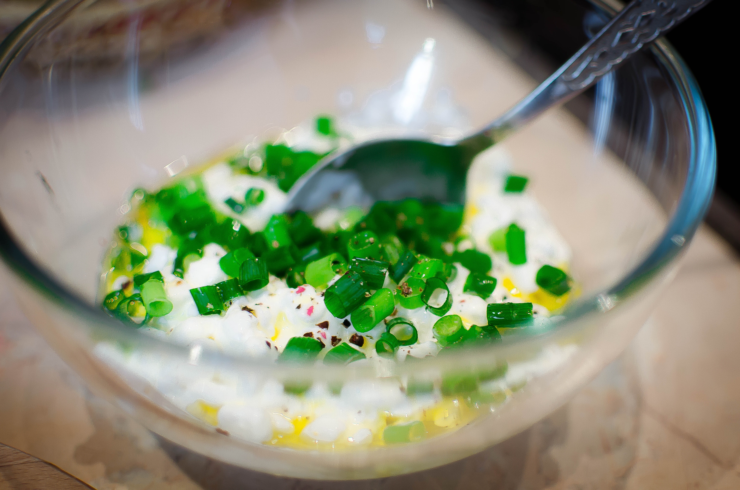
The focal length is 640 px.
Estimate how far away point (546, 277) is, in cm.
16.7
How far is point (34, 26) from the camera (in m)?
0.16
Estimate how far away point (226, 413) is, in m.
0.13
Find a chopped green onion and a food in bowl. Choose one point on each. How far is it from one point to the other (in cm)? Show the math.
Chopped green onion: pixel (345, 294), depth ≈ 14.2 cm
Food in bowl: pixel (334, 294), depth ≈ 14.2 cm
Gap in the image plane ≈ 0.3 cm
Depth gap = 14.2 - 14.2 = 0.0 cm
Total distance = √(gap in the image plane² + depth gap²) = √(0.3² + 0.0²) = 0.3 cm
